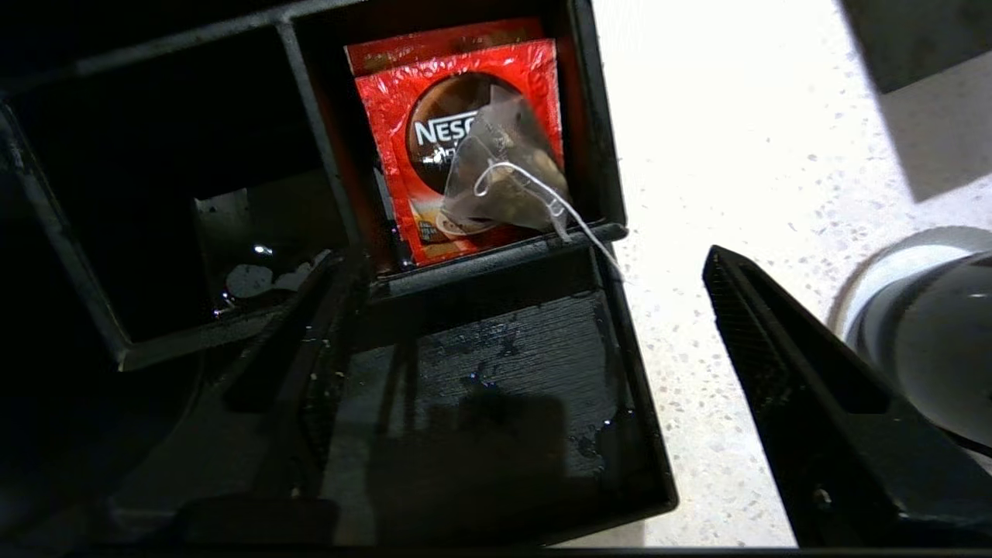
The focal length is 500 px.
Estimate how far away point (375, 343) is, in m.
0.21
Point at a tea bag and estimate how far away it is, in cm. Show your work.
Pixel: (508, 187)
Edge pixels: (505, 221), (525, 99)
Size in pixels = √((525 − 505)² + (221 − 99)²) = 124 px
Physical size ≈ 4.0 cm
Depth = focal length × physical size ÷ size in pixels = 500 × 4.0 ÷ 124 = 16.1 cm
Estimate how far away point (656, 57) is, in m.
0.22
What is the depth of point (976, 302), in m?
0.17
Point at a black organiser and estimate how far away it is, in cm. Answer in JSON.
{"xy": [480, 440], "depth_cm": 21.9}
